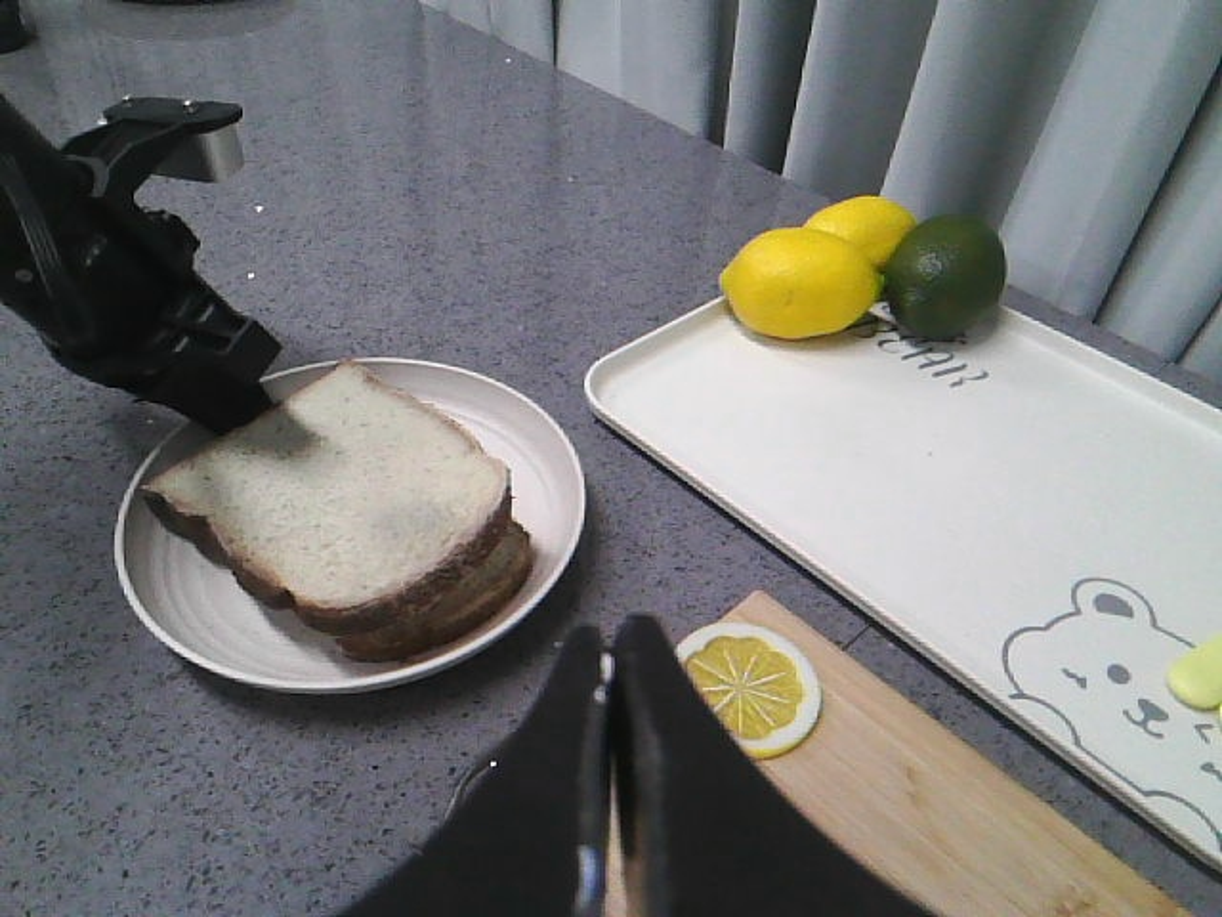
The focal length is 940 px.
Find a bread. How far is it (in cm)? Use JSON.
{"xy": [350, 507], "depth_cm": 38.9}
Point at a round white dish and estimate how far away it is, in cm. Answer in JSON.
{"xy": [188, 600], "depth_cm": 40.0}
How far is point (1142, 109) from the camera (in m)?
0.532
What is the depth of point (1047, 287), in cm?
62.1
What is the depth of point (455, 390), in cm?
49.1
